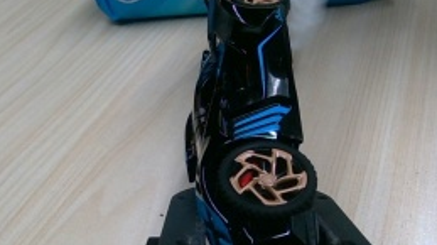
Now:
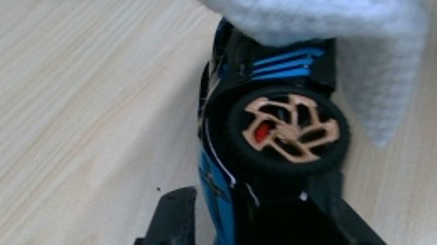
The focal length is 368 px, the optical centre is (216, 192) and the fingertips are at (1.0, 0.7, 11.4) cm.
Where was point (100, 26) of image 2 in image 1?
[108, 68]
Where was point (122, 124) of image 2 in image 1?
[128, 157]
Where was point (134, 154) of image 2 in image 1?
[139, 184]
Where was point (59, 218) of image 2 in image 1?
[74, 243]
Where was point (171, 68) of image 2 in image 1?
[171, 106]
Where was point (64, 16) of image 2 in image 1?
[76, 59]
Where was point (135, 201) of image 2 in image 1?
[141, 226]
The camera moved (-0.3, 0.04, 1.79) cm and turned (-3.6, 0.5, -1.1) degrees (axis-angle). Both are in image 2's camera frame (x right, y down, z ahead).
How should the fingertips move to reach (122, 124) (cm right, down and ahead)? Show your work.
Match in image 1: (128, 157)
Lens distortion: small
With the camera's turn undone = (128, 157) rotated by (3.6, -0.5, 1.1) degrees = (125, 132)
Parallax in y = 132 - 124 = 8 px, too small to triangulate
Depth ≈ 16.3 cm
Right of the camera = (x - centre x) * depth / focal length = (122 - 216) * 16.3 / 368 = -4.2 cm
Down from the camera = (y - centre y) * depth / focal length = (124 - 192) * 16.3 / 368 = -3.0 cm
From the fingertips = (right, down, depth) - fingertips = (-4.2, -3.0, 16.3) - (1.0, 0.7, 11.4) = (-5.2, -3.7, 4.9) cm
Between the fingers? no
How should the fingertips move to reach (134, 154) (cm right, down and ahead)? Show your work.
Match in image 1: (139, 184)
Lens distortion: small
With the camera's turn undone = (139, 184) rotated by (3.6, -0.5, 1.1) degrees = (136, 159)
Parallax in y = 159 - 154 = 5 px, too small to triangulate
Depth ≈ 15.2 cm
Right of the camera = (x - centre x) * depth / focal length = (134 - 216) * 15.2 / 368 = -3.4 cm
Down from the camera = (y - centre y) * depth / focal length = (154 - 192) * 15.2 / 368 = -1.6 cm
From the fingertips = (right, down, depth) - fingertips = (-3.4, -1.6, 15.2) - (1.0, 0.7, 11.4) = (-4.4, -2.3, 3.8) cm
Between the fingers? no
